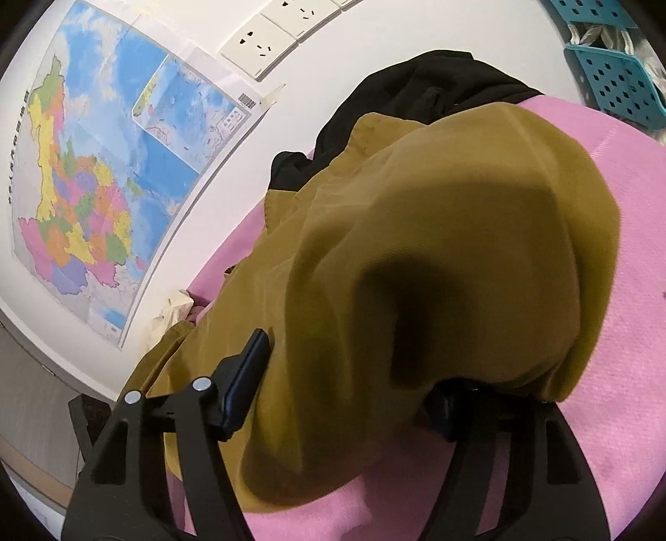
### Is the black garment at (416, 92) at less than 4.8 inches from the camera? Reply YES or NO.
NO

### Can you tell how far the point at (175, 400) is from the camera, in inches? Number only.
2.7

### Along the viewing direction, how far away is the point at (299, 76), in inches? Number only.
12.3

